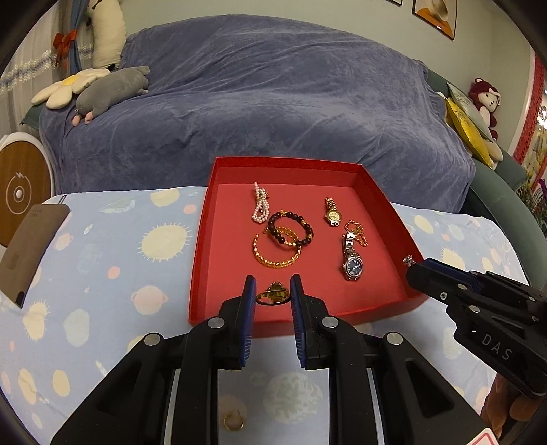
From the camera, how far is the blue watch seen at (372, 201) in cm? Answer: not in view
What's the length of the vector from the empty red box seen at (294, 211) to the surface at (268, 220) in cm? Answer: no empty red box in this image
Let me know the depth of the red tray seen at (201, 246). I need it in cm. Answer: 20.0 centimeters
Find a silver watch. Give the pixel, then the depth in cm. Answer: (352, 258), 23.3 centimeters
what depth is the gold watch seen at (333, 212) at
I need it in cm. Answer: 29.4 centimeters
